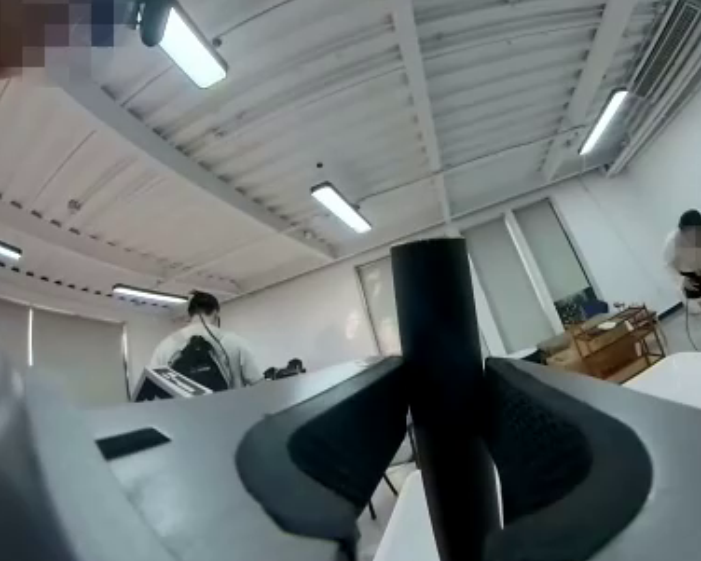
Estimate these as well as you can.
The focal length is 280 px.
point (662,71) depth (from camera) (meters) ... 1.14
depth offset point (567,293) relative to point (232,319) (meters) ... -2.08
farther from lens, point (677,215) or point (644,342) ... point (677,215)
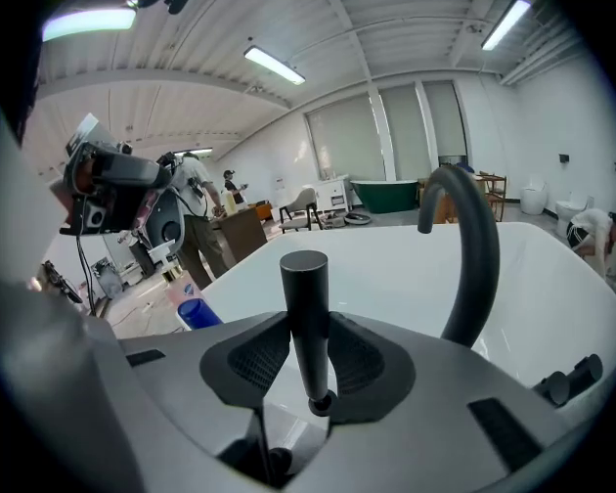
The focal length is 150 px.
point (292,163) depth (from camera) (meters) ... 3.74
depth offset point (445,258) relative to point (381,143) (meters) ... -2.15
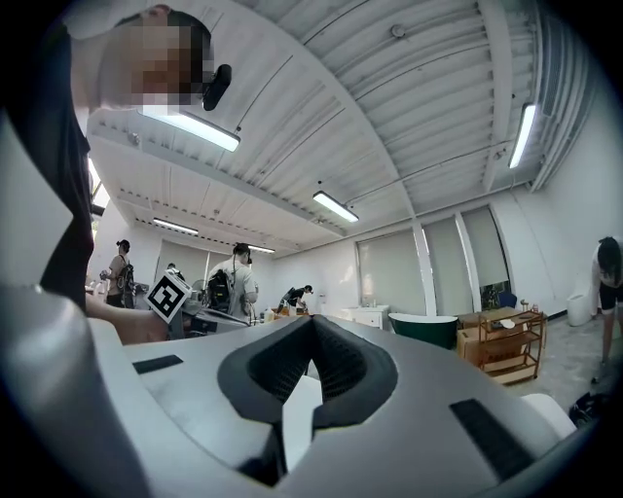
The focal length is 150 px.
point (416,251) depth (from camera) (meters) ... 3.08
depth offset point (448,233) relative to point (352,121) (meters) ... 1.26
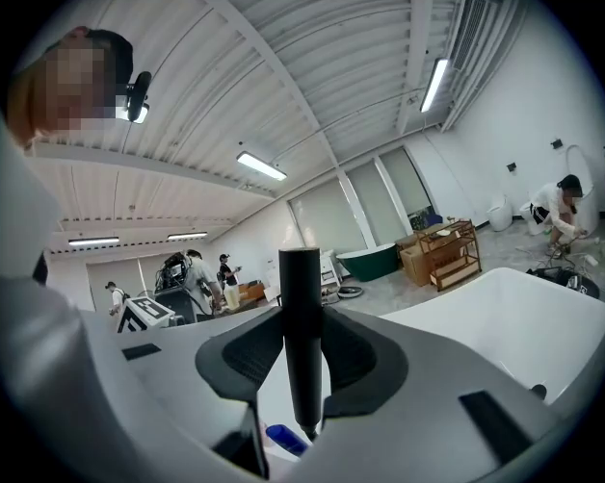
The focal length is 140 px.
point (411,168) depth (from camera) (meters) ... 2.90
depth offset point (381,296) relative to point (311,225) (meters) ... -2.05
